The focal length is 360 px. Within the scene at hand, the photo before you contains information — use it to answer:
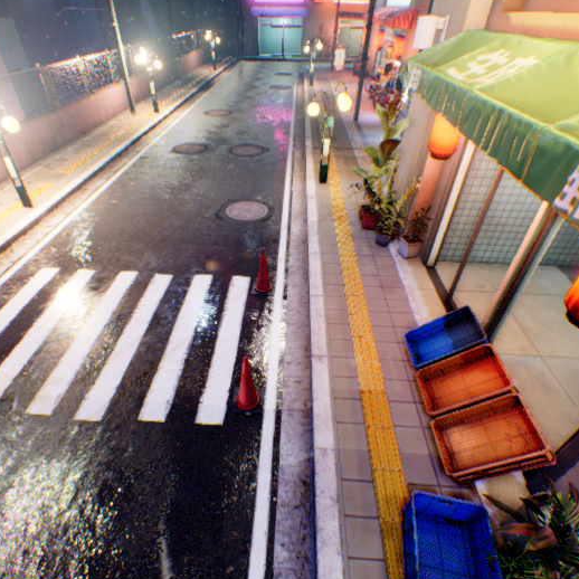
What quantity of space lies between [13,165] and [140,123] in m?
8.26

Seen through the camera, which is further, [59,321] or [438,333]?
[59,321]

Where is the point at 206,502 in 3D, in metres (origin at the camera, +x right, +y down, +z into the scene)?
(-0.87, 2.23, 3.60)

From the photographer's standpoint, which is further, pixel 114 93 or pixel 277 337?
pixel 114 93

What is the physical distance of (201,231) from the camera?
821cm

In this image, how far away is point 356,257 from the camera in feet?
23.5

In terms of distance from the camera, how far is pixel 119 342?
5340mm

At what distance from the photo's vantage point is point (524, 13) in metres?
4.39

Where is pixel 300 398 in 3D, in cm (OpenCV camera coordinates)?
(13, 145, 467)

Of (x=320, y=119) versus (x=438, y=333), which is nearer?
(x=438, y=333)

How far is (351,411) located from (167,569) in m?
2.48

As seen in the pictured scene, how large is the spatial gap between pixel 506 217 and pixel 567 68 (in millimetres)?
3859

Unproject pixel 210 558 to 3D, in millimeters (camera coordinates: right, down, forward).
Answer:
(-744, 2529, 3208)

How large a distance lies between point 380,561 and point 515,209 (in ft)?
19.6

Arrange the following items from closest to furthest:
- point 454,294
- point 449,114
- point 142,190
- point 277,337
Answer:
point 449,114 < point 277,337 < point 454,294 < point 142,190

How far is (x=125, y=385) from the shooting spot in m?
4.72

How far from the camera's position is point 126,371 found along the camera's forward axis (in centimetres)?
490

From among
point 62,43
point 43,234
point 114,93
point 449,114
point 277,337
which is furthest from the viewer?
point 62,43

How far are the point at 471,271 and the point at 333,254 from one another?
2.59 metres

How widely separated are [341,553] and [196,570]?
134 centimetres

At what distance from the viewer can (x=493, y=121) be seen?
9.68ft

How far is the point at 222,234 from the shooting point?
26.8 feet

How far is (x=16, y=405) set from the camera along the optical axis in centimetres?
438
